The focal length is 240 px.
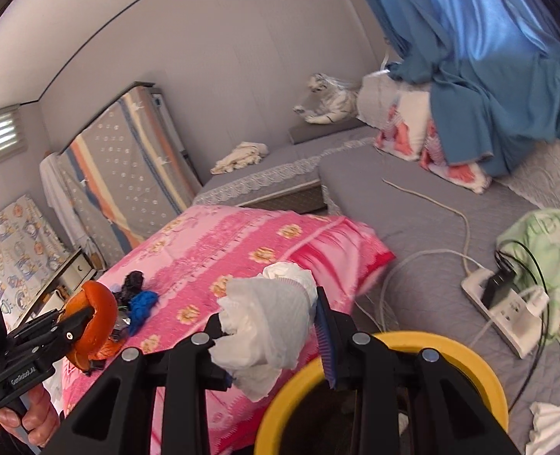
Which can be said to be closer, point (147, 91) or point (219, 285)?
point (219, 285)

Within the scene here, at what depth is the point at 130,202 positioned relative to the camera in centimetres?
209.4

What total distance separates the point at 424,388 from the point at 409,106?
127.0cm

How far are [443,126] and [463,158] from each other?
0.167m

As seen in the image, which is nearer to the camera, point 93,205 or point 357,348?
point 357,348

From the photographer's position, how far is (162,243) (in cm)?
72.6

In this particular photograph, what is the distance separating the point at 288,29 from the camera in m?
1.771

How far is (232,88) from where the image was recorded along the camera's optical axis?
2.086 meters

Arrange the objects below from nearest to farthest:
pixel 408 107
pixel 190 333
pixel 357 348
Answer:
pixel 357 348 → pixel 190 333 → pixel 408 107

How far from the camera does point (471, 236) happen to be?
1.442 ft

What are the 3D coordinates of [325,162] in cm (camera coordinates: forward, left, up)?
(131.6, -26.3, 37.5)

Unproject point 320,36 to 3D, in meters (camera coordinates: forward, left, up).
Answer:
(1.805, -0.404, 1.957)

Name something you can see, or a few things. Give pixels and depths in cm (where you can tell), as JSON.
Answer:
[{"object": "green cloth", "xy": [551, 260]}, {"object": "white power strip", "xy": [505, 310]}, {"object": "grey bed cover", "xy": [416, 214], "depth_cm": 60.7}, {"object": "mattress", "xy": [128, 164], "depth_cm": 191.8}, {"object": "bin", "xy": [405, 339], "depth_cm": 23.0}, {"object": "crumpled white tissue", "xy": [266, 322], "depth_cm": 8.4}]

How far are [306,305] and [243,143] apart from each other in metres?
2.151

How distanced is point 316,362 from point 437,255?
37.5cm

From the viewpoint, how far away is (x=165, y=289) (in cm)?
47.2

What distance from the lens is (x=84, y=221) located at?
2.181 metres

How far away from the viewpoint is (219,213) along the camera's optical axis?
733mm
